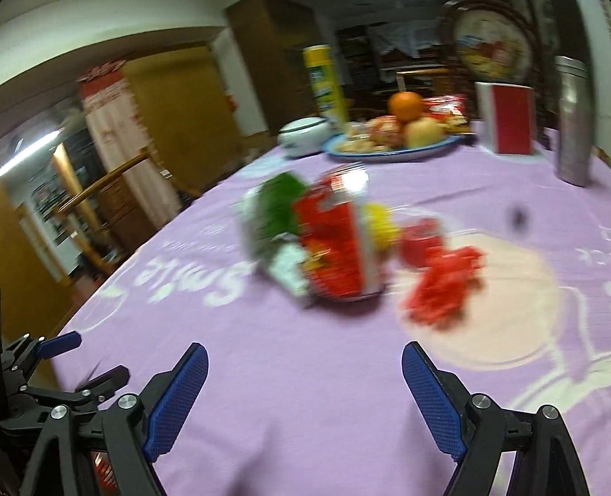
The spot at (324,97) has a depth from the camera of 657 mm.
The spot at (504,272) and the spot at (153,335) are 360 mm apart.
Depth comparison of the spot at (250,434) and the spot at (153,274): the farther is the spot at (153,274).
The range from the camera to the spot at (504,272) is 192 mm.
Checking the spot at (443,182) against the spot at (153,335), the one with less depth is the spot at (153,335).
The scene depth at the spot at (180,184) is 1144 mm.
